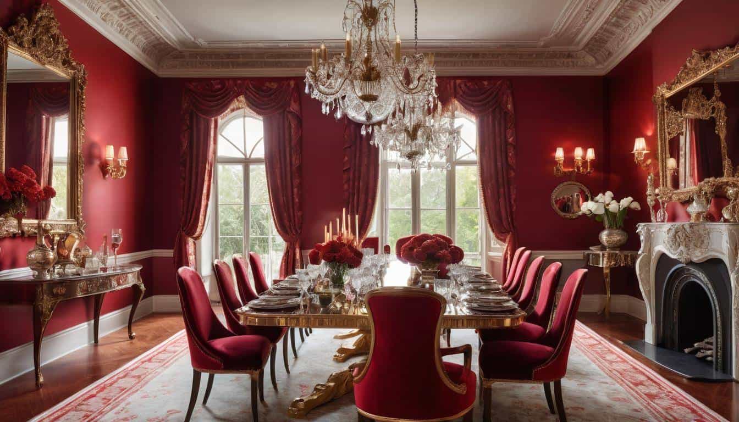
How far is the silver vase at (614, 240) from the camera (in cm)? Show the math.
Opposite edges: (598, 238), (627, 238)
Physical span: about 35.5 cm
Apparent span = 627 - 598 = 29 px
Focal length: about 480 px
Depth = focal length * physical span / apparent span = 480 * 35.5 / 29 = 587.6 cm
